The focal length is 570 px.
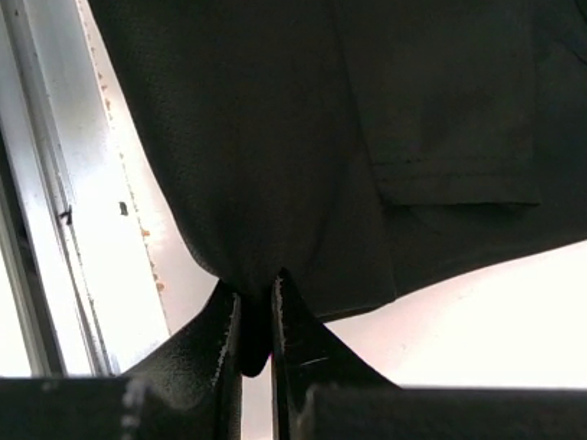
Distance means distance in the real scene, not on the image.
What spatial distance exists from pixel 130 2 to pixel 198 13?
20mm

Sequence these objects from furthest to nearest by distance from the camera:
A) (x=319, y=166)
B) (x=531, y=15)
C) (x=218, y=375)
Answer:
(x=531, y=15) > (x=319, y=166) > (x=218, y=375)

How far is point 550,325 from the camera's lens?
0.706 feet

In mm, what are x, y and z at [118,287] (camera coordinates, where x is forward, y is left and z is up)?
(185, 57, -22)

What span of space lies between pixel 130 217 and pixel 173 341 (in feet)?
0.327

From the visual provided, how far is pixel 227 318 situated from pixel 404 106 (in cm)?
12.5

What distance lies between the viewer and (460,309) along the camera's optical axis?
0.209 m

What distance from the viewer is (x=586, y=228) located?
214mm

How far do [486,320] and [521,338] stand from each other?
0.047ft

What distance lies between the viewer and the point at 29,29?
0.627ft

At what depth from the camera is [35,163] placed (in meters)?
0.186

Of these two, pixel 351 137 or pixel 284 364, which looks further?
pixel 351 137

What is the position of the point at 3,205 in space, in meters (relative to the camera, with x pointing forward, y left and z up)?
(0.180, 0.094, 0.005)

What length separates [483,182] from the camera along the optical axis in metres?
0.203

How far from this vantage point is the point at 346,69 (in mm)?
202

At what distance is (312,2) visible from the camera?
19.6 cm

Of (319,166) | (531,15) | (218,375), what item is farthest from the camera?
(531,15)

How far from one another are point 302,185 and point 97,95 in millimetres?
76

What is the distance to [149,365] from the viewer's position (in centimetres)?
8.7

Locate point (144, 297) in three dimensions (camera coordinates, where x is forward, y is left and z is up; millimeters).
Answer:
(187, 49, -26)

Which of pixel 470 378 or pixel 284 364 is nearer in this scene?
pixel 284 364

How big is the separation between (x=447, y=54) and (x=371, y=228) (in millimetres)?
74
